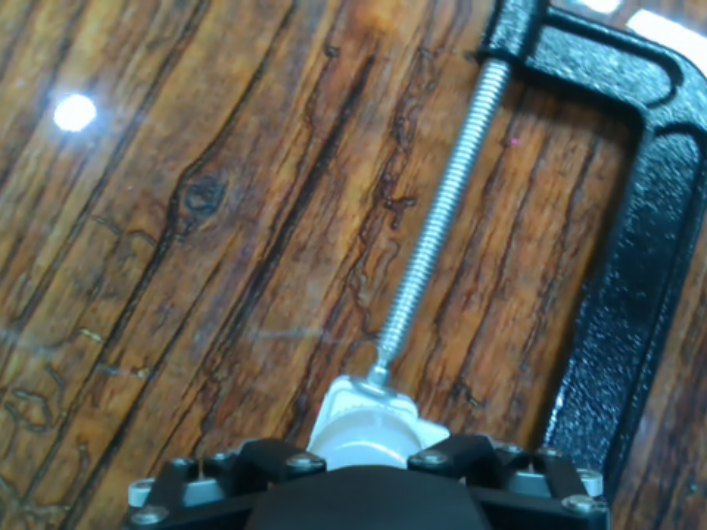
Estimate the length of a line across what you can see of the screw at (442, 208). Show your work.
True size ≈ 16.9 cm
Edge pixels: (376, 380), (500, 61)
Size in pixels = √((500 − 376)² + (380 − 61)²) = 342 px
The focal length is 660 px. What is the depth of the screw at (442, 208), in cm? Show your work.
Depth = focal length × true size ÷ size in pixels = 660 × 16.9 ÷ 342 = 32.6 cm
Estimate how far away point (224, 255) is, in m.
0.35
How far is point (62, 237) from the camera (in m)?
0.35
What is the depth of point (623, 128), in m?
0.35
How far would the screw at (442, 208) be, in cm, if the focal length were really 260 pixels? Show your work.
Depth = focal length × true size ÷ size in pixels = 260 × 16.9 ÷ 342 = 12.8 cm
